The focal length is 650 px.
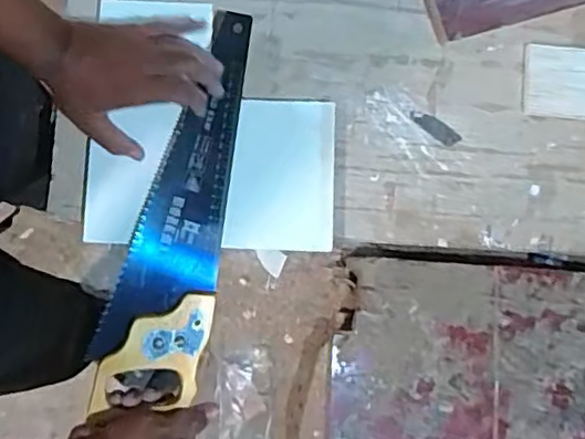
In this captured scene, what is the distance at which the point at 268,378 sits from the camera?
1348 mm

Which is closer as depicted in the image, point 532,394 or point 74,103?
point 74,103

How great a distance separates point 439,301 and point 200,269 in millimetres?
744

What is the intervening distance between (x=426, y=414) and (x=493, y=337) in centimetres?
18.6

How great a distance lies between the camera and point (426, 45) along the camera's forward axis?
0.667 m

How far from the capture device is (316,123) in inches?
24.97

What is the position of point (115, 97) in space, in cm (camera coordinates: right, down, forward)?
(-15.3, -10.5, 54.4)

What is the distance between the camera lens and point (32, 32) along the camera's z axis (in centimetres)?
48.9

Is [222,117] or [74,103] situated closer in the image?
[74,103]

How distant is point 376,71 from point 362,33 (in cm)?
4.2

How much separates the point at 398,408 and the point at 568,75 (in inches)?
30.00

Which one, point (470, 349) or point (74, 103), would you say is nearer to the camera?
point (74, 103)

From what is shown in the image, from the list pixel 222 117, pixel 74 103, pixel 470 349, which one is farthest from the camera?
pixel 470 349

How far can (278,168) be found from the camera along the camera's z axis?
634 mm

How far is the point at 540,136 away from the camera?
0.679 meters

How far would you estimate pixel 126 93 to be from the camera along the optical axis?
544 millimetres

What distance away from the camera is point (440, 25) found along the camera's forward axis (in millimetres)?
651

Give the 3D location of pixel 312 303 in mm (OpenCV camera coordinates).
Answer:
(35, 159, 1341)

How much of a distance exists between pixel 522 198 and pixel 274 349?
772 mm

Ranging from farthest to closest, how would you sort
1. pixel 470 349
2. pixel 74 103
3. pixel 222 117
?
pixel 470 349 → pixel 222 117 → pixel 74 103

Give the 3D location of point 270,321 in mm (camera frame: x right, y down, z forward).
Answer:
(-48, 195, 1342)

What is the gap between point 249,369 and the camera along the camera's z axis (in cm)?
134.5

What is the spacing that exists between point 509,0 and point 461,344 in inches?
30.12
